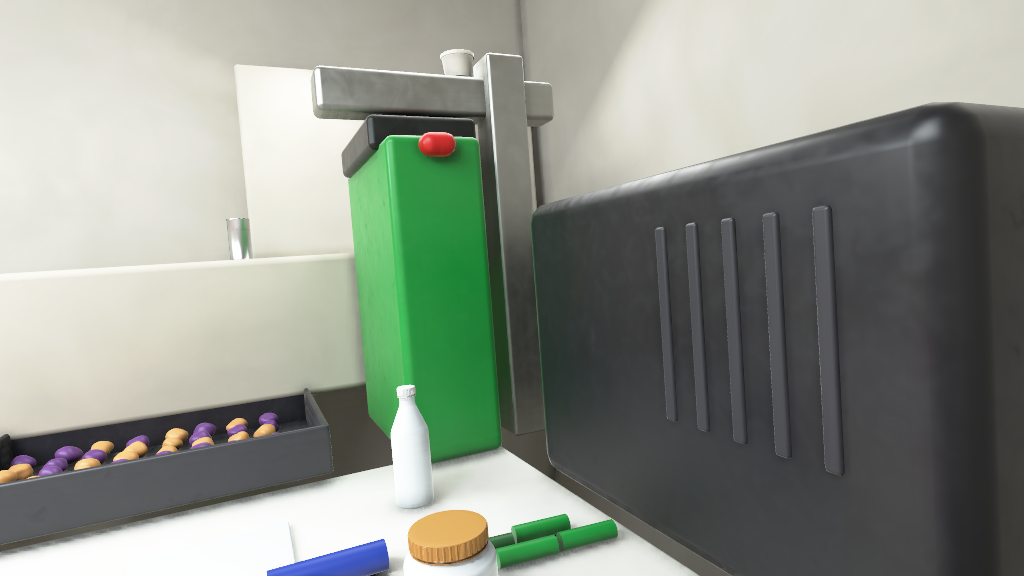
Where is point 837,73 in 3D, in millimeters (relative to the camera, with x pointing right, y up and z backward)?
(662, 436, -1145)

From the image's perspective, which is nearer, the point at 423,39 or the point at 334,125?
the point at 334,125

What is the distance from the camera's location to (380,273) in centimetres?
135.3

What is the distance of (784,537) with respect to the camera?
63.2 centimetres

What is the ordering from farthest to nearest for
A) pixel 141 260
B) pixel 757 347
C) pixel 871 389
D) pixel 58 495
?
pixel 141 260 > pixel 58 495 > pixel 757 347 > pixel 871 389

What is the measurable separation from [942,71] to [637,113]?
2.767 ft

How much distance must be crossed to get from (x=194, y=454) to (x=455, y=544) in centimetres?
71.4

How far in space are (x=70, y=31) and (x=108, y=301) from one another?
92.4 cm

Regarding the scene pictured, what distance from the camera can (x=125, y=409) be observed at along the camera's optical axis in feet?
4.655

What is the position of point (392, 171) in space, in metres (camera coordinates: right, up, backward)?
(-0.255, 0.248, -1.201)

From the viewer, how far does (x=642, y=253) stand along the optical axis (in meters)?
0.815

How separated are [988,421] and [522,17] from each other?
2.256 meters

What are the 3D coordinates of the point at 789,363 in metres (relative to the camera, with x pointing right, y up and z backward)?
(0.299, -0.081, -0.606)

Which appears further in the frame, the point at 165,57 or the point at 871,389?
the point at 165,57

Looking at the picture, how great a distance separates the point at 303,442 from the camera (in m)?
1.165

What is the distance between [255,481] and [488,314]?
0.588 meters

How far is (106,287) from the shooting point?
140.0cm

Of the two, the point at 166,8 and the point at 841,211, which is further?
the point at 166,8

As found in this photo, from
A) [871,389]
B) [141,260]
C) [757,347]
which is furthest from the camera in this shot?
[141,260]

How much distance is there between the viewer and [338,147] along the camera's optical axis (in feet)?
6.300

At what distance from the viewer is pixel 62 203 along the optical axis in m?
1.698

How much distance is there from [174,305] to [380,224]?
622mm

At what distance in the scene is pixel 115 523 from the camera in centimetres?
176.3
